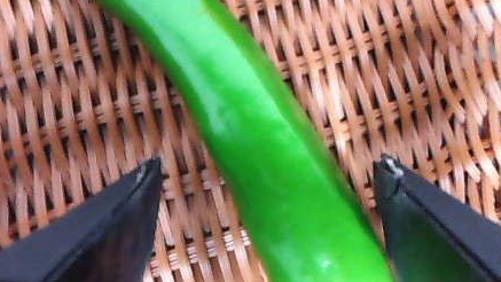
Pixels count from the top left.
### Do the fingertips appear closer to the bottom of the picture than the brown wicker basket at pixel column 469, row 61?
Yes.

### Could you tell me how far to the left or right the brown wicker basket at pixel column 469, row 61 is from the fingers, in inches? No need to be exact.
For the brown wicker basket at pixel column 469, row 61: 2 inches to the right.

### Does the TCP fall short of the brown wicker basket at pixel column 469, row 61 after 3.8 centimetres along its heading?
No.

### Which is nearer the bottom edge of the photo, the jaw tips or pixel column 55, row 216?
Pixel column 55, row 216 is closer to the bottom edge than the jaw tips.

